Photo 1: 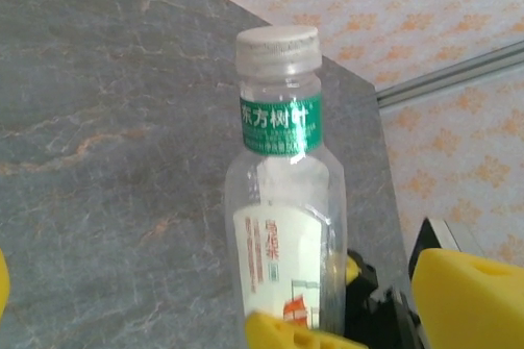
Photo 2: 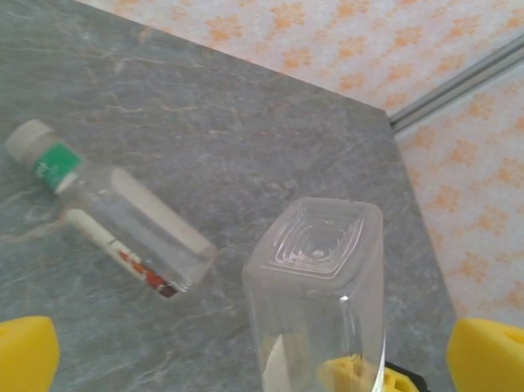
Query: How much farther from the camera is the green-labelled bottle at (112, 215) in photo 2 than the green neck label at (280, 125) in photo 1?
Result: 14.5 centimetres
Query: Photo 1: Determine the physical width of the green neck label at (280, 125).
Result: 2.6 centimetres
